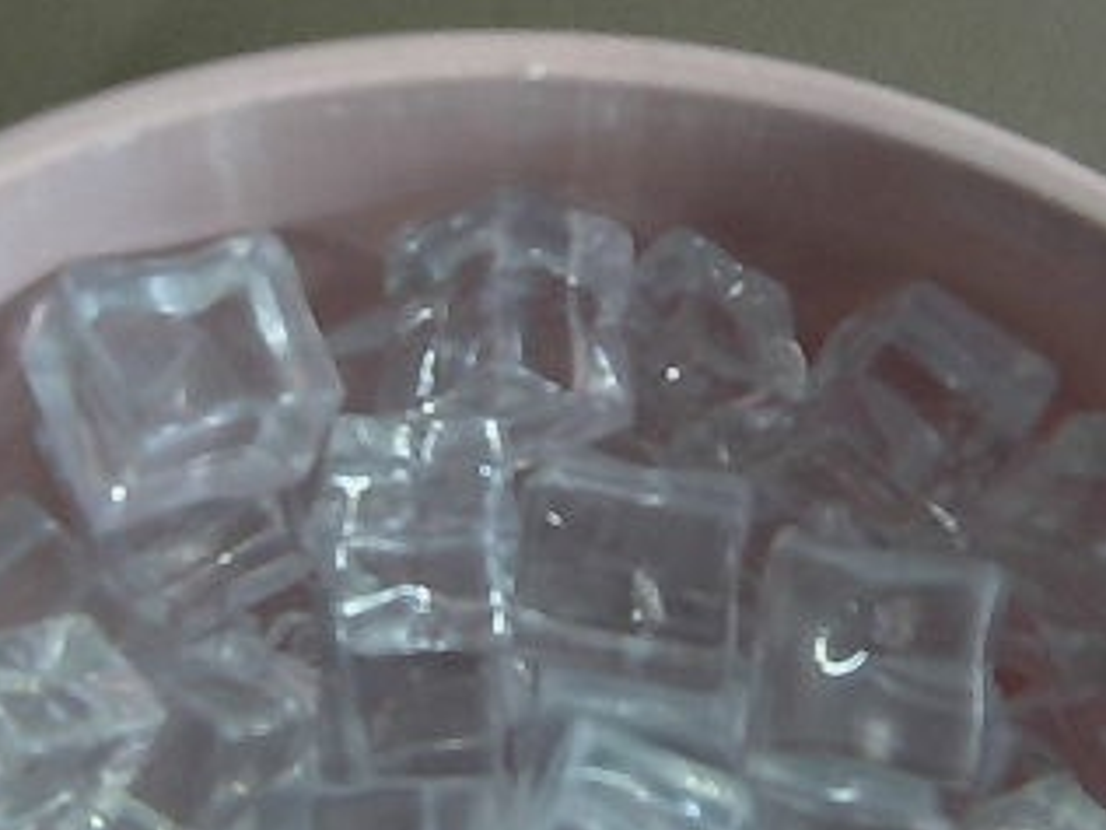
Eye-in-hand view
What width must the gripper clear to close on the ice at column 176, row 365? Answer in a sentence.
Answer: The true width of the ice at column 176, row 365 is 3.0 cm.
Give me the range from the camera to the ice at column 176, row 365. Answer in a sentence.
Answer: The camera is separated from the ice at column 176, row 365 by 16.3 cm.
